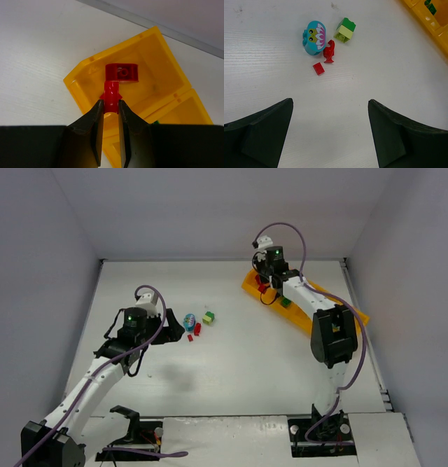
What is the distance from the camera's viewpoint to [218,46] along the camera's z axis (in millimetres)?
338

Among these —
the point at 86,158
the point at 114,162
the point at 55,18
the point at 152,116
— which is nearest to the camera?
the point at 86,158

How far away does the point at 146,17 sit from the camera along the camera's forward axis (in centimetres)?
32.2

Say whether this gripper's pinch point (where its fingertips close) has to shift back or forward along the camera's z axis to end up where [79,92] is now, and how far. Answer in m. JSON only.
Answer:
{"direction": "forward", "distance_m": 0.079}

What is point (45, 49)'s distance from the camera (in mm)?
268

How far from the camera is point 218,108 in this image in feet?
1.03

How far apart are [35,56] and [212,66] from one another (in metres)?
0.40

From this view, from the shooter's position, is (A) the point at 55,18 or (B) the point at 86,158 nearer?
(B) the point at 86,158

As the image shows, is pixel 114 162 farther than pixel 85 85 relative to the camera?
No

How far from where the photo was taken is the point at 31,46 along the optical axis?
0.869ft

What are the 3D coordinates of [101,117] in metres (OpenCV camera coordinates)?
(-0.007, 0.027, 0.108)

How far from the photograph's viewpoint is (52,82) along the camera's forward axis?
263 millimetres

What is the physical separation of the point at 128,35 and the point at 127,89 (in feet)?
0.39

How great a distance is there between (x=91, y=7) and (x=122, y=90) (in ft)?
0.63

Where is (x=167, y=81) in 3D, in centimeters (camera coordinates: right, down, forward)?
(10.7, -0.5, 25.8)

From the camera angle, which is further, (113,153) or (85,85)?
(85,85)

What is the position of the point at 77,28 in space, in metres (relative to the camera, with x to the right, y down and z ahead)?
(-0.069, -0.113, 0.285)

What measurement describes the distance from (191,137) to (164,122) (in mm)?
281

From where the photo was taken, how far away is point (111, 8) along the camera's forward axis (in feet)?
1.03

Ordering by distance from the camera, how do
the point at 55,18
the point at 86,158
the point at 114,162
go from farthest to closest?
the point at 55,18
the point at 114,162
the point at 86,158

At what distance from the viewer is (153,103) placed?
21.7 centimetres

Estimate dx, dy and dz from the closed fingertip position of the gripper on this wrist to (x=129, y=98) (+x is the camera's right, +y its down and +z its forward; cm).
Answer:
(3.8, 1.0, 13.3)

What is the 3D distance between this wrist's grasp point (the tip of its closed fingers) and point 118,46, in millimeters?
100

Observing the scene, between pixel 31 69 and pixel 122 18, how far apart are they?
0.22 meters

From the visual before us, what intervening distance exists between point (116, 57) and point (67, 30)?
0.12 meters

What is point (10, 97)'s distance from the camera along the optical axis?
248 millimetres

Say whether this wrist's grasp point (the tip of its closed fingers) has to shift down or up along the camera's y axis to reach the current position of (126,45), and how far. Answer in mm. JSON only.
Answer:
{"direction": "up", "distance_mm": 80}
